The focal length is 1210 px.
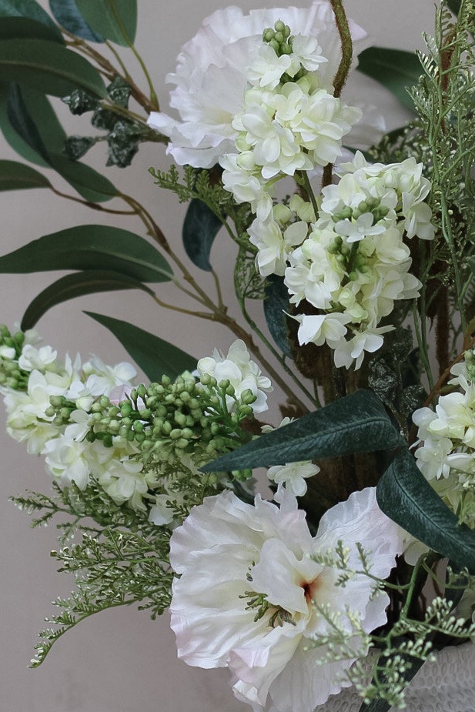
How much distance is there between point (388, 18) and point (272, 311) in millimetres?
336

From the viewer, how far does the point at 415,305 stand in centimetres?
73

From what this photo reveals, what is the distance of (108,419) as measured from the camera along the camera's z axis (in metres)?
0.72

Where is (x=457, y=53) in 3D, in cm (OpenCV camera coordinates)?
(13, -18, 69)

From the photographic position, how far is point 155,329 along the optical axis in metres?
1.07

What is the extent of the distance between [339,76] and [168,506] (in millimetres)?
288

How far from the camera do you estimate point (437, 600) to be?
646mm

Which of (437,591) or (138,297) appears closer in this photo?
(437,591)

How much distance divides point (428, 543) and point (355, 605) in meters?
0.07

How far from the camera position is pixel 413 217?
67cm

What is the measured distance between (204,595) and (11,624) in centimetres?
52

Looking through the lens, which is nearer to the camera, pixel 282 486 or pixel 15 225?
pixel 282 486

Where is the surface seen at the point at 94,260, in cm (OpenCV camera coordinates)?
(-10, -7, 89)

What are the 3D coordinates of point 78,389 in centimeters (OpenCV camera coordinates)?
(-10, 2, 77)

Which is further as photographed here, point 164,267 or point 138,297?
point 138,297

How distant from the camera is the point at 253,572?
2.23ft

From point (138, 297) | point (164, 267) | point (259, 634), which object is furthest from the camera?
point (138, 297)

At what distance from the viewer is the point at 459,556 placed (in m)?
0.62

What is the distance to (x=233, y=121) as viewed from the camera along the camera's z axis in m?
0.69

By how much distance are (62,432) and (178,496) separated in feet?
0.27

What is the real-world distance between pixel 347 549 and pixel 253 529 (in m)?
0.06

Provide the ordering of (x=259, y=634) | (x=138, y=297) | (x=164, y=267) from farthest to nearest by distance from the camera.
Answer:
(x=138, y=297), (x=164, y=267), (x=259, y=634)

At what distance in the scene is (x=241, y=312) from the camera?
1.04 meters
